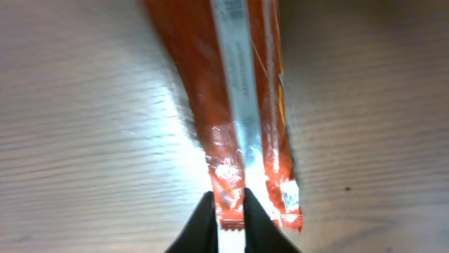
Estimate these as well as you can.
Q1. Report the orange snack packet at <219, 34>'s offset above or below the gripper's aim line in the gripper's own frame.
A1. up: 6.7 cm

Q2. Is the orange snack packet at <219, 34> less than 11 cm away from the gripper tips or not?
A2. yes

